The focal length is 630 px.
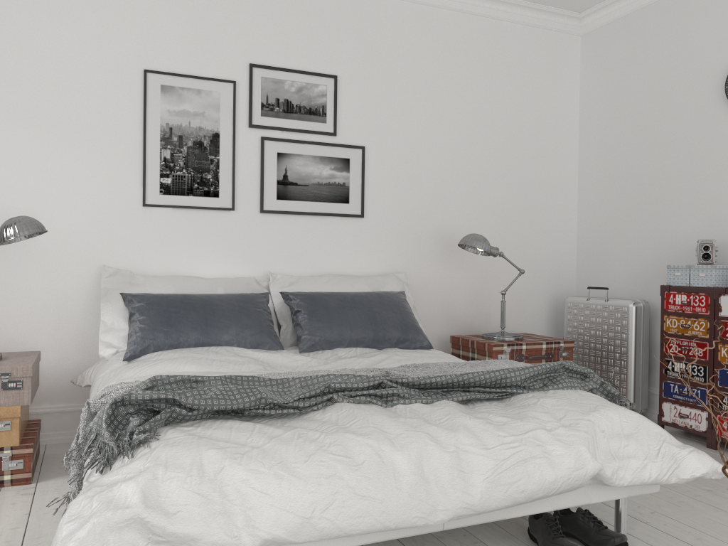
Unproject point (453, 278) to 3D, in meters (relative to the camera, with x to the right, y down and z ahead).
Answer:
(0.66, 0.04, 4.62)

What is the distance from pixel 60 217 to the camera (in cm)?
358

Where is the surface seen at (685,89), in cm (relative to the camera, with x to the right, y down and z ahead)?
(212, -120, 415)

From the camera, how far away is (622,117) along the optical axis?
4.64m

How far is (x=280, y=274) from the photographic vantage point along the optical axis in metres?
4.00

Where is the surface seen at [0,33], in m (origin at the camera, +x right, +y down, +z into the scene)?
(-1.99, -1.31, 3.45)

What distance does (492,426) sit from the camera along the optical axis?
210 centimetres

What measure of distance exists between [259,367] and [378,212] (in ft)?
5.64

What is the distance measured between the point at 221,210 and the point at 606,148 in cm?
291

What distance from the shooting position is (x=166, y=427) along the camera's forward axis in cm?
194

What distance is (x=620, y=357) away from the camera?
4309 millimetres

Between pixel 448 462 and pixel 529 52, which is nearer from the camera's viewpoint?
pixel 448 462

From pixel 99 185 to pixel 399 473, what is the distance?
8.75 feet

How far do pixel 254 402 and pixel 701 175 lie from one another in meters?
3.35

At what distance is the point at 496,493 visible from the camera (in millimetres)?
1939

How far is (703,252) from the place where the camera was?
150 inches

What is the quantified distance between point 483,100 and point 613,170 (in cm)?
111

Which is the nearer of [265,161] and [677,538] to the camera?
[677,538]

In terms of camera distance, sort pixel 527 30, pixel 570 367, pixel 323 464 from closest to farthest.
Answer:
pixel 323 464 < pixel 570 367 < pixel 527 30

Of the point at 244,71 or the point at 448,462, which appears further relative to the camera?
the point at 244,71

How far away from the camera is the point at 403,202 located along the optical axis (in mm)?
4444

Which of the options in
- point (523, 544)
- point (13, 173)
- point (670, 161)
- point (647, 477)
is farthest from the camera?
point (670, 161)

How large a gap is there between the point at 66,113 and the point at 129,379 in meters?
1.73
